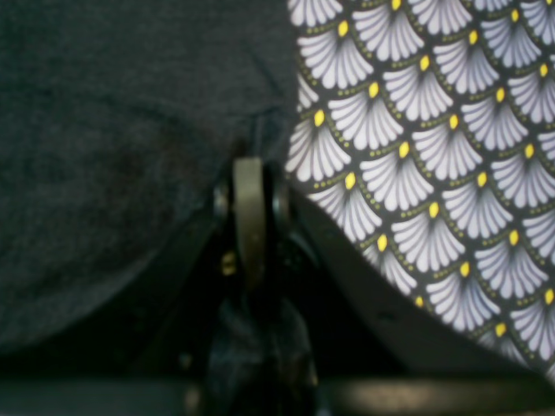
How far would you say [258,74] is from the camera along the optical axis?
11.5 cm

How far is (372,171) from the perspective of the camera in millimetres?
132

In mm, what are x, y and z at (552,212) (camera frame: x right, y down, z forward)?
(124, 2, 148)

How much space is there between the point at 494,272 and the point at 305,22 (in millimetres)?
132

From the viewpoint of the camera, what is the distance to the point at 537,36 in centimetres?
15.1

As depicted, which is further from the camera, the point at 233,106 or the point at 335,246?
the point at 233,106

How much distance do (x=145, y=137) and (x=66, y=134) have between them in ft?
0.083

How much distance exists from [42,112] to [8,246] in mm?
44

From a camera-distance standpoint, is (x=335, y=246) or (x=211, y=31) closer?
(x=335, y=246)

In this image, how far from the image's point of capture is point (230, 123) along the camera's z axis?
0.111m

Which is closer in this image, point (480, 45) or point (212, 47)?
point (212, 47)

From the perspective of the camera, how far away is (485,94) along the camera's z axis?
0.474 ft

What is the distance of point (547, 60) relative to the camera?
15.2 cm

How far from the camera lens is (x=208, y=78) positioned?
11.1 centimetres

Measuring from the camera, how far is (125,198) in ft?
0.342

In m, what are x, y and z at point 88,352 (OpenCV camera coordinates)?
(-0.029, 0.022, 0.047)

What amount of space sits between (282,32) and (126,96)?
63 mm

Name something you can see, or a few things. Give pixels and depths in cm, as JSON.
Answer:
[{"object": "shirt", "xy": [37, 145], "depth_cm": 9.9}]
